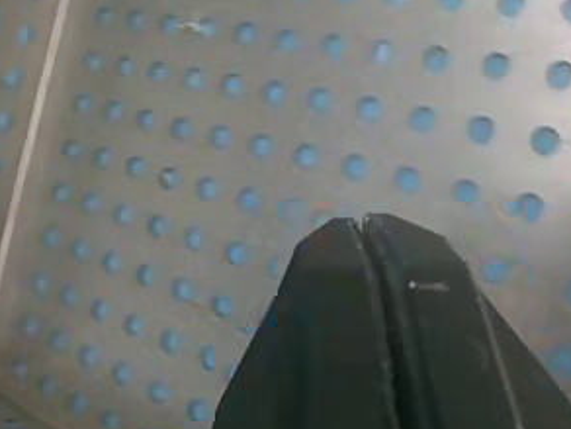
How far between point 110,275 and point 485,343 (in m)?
0.172

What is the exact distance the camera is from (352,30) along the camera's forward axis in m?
0.191

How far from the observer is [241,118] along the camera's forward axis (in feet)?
0.679

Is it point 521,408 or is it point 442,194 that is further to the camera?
point 442,194

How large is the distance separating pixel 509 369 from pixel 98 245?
0.180m

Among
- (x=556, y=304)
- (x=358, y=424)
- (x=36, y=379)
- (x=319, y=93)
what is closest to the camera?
(x=358, y=424)

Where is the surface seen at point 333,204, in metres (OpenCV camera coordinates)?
(0.012, -0.002, 0.190)

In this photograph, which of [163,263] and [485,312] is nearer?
[485,312]

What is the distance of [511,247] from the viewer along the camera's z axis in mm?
167

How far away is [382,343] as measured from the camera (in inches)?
2.80

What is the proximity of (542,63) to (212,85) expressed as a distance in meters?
0.090

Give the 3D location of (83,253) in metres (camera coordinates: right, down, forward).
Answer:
(-0.062, 0.012, 0.238)

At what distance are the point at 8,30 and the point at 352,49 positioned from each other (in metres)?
0.119

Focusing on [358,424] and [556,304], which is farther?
[556,304]

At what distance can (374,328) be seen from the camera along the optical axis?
7.2 centimetres

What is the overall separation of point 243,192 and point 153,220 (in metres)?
0.033

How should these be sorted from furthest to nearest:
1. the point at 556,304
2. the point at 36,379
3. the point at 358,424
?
1. the point at 36,379
2. the point at 556,304
3. the point at 358,424

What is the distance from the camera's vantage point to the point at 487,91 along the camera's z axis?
0.565 feet

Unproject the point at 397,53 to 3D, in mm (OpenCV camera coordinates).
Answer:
(27, -39, 184)

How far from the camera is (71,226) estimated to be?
239 millimetres

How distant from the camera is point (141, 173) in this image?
8.85 inches

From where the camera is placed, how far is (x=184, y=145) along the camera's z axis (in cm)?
21.7

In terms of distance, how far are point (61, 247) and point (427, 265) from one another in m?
0.181
